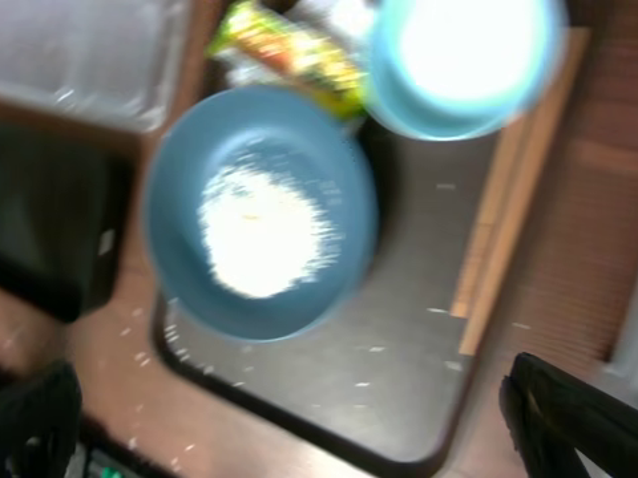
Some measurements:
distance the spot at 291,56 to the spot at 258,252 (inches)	6.5
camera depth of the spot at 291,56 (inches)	13.1
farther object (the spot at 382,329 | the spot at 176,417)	spot at 176,417
